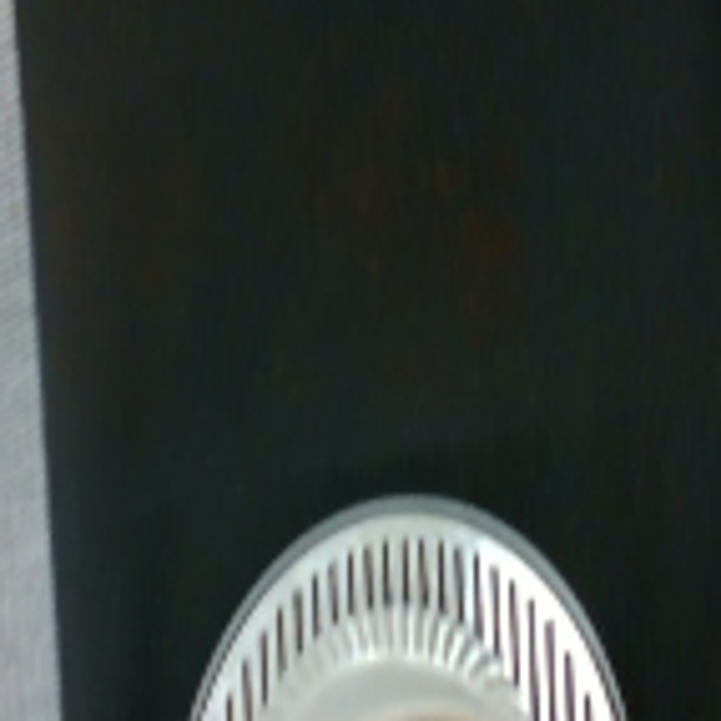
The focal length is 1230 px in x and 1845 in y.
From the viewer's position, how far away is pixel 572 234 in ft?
1.38

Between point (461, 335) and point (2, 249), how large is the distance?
0.15 m

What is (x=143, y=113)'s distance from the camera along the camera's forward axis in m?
0.41

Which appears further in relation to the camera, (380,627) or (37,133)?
(37,133)

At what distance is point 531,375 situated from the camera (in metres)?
0.42

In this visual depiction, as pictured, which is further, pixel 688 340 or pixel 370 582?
pixel 688 340

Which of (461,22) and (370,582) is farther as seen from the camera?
(461,22)

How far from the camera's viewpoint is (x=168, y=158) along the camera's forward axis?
1.346 feet

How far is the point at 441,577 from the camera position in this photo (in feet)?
1.28

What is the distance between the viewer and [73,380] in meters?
0.41

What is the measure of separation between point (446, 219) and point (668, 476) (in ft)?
0.31

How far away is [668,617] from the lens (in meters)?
0.42

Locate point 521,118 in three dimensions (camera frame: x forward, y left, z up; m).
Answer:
(0.418, -0.055, 0.055)

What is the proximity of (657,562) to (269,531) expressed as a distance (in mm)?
132

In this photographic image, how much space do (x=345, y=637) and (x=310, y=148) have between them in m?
0.11

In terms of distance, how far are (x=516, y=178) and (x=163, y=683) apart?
163 millimetres

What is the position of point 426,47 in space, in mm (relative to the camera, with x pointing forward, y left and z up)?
(416, -22, 70)

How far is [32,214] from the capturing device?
0.41 meters

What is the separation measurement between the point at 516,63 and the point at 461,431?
0.09 metres

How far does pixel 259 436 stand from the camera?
41.2cm

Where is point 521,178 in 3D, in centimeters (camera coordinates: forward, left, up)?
(41.8, -5.5, 4.1)
